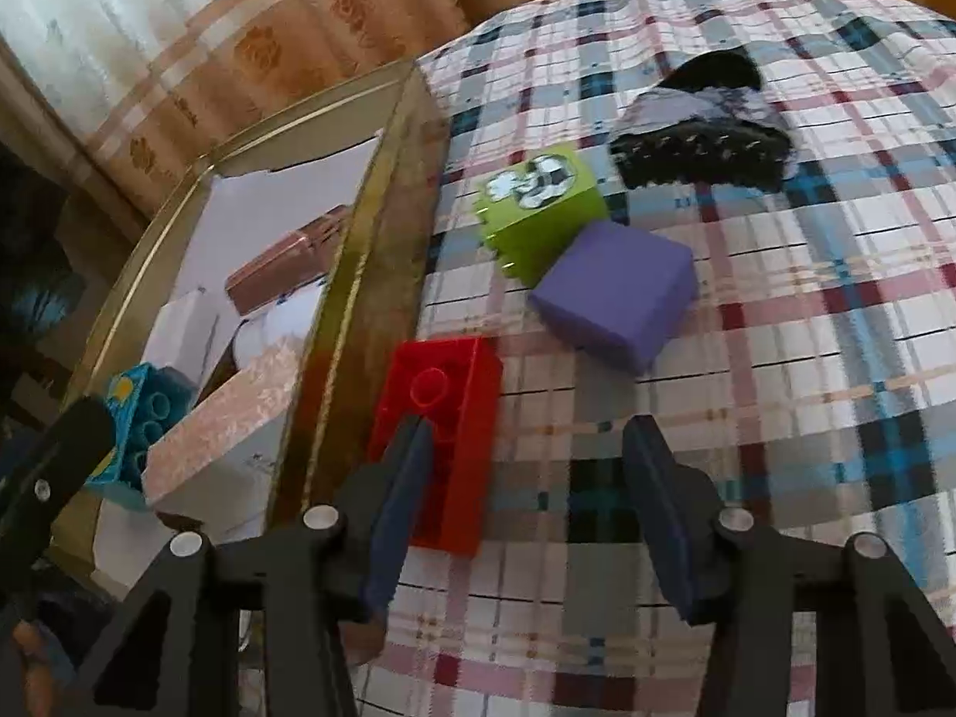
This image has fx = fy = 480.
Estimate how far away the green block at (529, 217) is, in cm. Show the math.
Physical size ≈ 4.2 cm
Endpoints: (490, 248), (591, 171)
Size in the image = √((591 − 490)² + (248 − 171)²) = 127 px
Distance from the camera = focal length × physical size / size in the image = 480 × 4.2 / 127 = 15.9 cm
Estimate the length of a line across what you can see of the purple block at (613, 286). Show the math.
Physical size ≈ 4.2 cm
Endpoints: (561, 256), (677, 324)
Size in the image = √((677 − 561)² + (324 − 256)²) = 134 px
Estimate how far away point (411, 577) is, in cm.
12.4
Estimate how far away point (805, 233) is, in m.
0.14
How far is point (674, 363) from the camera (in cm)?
13.6
